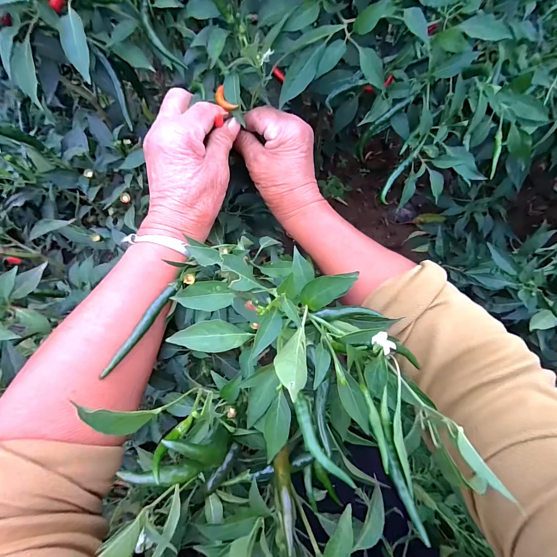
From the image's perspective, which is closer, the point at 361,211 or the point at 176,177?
the point at 176,177

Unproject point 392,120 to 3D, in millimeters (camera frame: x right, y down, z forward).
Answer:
(126, -174, 342)

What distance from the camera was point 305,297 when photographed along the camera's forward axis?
0.199m

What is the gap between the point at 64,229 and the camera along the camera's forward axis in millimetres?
307

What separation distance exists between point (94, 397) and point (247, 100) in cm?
28.6

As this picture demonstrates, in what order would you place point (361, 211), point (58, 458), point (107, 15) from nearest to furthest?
1. point (58, 458)
2. point (107, 15)
3. point (361, 211)

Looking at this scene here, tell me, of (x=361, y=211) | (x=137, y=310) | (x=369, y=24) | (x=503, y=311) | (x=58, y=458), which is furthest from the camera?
(x=361, y=211)

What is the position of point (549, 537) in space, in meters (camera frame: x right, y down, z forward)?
(0.133, 0.127, 0.152)

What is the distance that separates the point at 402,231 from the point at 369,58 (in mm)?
659

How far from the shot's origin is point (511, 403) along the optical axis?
0.194 meters

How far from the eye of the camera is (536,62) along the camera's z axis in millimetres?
355

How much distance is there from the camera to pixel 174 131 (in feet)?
0.774

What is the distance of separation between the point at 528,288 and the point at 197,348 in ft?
1.158

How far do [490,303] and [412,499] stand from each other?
29.4 cm

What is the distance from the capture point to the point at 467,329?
0.234 meters

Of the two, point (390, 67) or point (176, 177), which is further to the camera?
point (390, 67)

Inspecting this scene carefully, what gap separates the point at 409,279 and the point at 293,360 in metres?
0.151

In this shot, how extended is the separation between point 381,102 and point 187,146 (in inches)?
9.21

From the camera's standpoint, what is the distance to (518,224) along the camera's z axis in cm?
90.8

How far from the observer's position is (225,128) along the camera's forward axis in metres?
0.280

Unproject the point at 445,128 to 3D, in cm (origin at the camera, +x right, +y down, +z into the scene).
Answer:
(17.3, -15.6, 32.1)

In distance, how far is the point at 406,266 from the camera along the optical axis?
27.6 cm

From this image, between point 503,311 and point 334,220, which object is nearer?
point 334,220
